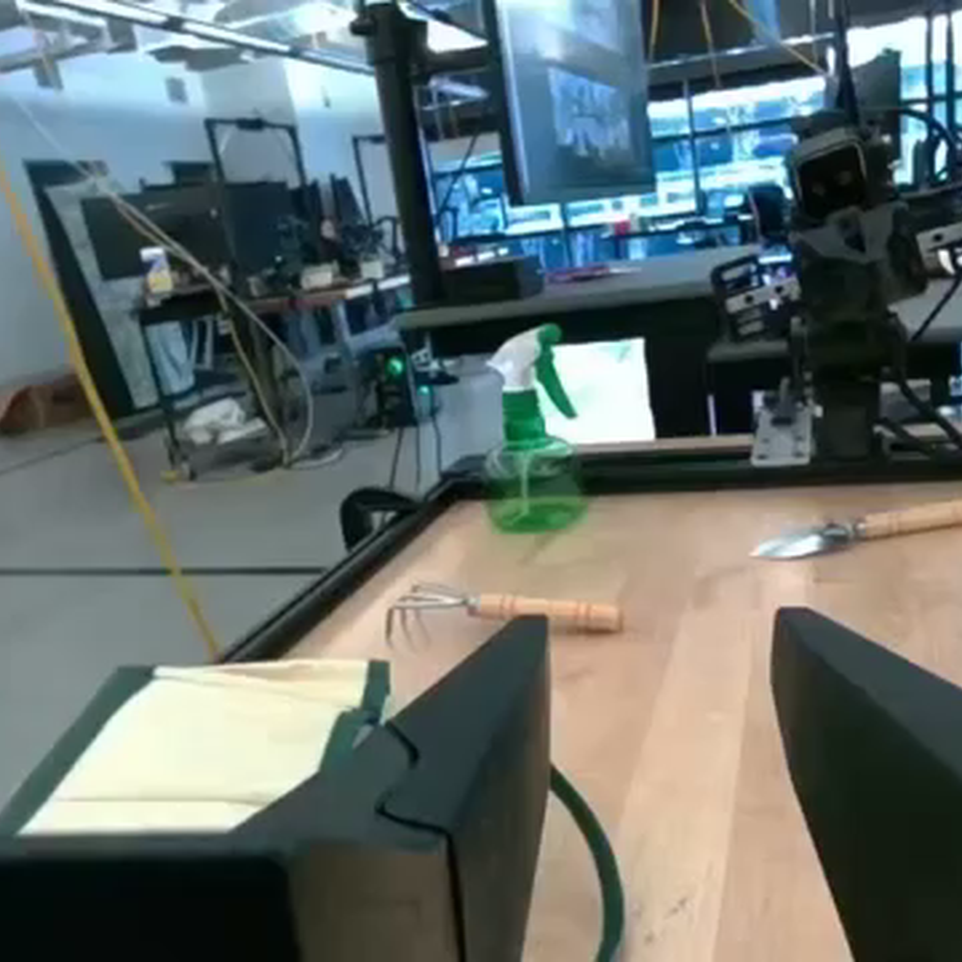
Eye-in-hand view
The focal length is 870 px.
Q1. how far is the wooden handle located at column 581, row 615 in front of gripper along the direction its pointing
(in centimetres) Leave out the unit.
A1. 37.6

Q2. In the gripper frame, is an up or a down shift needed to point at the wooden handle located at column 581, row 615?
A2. down

